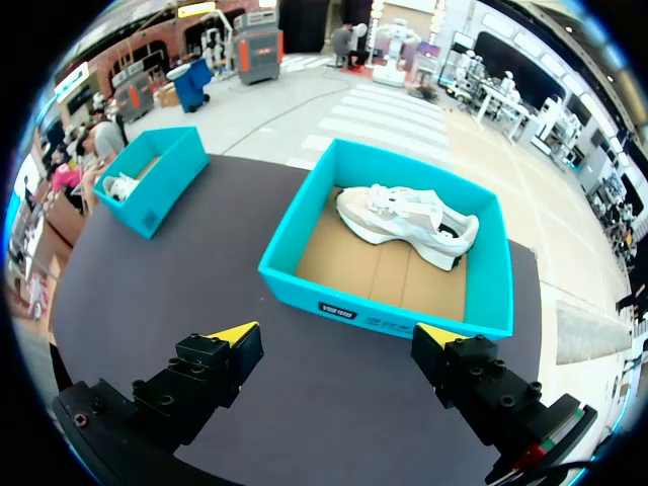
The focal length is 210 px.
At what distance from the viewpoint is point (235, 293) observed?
36.5 centimetres

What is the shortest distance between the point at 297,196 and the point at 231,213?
0.24 metres

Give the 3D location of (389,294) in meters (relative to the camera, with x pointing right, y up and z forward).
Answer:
(0.095, -0.084, 0.382)

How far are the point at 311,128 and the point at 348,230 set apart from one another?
2.04 m

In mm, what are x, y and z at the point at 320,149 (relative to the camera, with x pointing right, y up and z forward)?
(-164, 924, 1825)

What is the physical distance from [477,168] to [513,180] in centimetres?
70.1

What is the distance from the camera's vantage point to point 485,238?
37.2cm

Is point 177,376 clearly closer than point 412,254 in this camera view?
Yes

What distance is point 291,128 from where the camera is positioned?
2.01 meters

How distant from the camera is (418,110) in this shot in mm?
2567

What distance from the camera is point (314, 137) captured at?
1.93m

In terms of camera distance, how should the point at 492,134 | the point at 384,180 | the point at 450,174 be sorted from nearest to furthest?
1. the point at 450,174
2. the point at 384,180
3. the point at 492,134

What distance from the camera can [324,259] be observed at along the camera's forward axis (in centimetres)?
40.8

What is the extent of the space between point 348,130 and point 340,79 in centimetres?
214.0

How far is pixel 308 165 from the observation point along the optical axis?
170.0 cm

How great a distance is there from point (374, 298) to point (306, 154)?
67.90 inches

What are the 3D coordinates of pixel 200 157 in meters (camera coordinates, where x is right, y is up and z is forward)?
(-0.408, 0.272, 0.497)

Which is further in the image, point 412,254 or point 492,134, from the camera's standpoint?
point 492,134

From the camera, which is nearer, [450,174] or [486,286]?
[486,286]

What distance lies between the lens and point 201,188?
19.15 inches

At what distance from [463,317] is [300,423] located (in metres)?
0.36

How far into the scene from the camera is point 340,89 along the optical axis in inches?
107.47

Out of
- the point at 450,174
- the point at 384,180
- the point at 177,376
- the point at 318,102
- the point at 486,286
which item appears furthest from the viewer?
the point at 318,102
